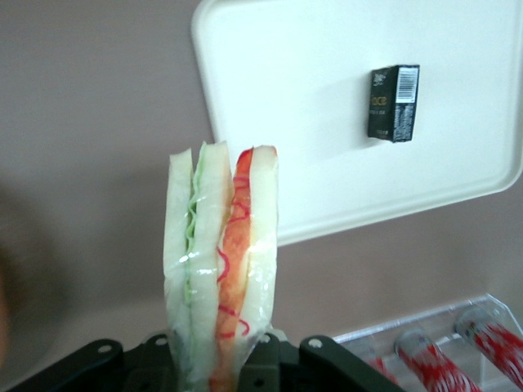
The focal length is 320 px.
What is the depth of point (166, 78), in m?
0.32
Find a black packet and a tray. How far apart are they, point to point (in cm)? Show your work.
Black packet: at (393, 102), depth ≈ 32.2 cm
Tray: at (286, 64), depth ≈ 33.3 cm
Offset in the image plane ≈ 11.7 cm
Depth offset = 33.3 − 32.2 = 1.1 cm
Total distance = √(offset in the image plane² + depth offset²) = √(11.7² + 1.1²) = 11.8 cm
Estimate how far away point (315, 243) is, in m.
0.40
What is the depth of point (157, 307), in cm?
38.3
